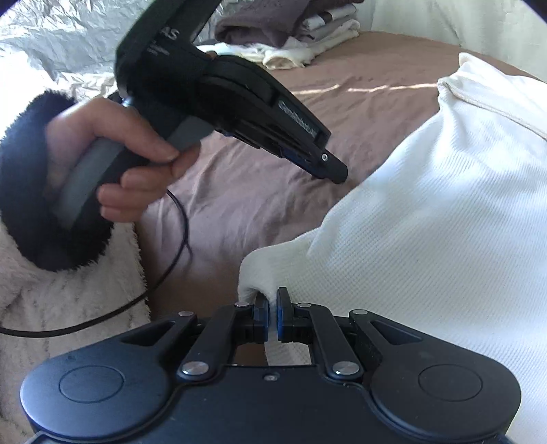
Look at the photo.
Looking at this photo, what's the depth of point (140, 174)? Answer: Approximately 0.137m.
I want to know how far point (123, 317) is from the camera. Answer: Approximately 0.176m.
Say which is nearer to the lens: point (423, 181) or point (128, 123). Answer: Point (128, 123).
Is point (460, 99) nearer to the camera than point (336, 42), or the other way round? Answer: Point (460, 99).
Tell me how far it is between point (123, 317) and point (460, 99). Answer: Approximately 0.466m.
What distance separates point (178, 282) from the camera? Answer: Approximately 0.207m.
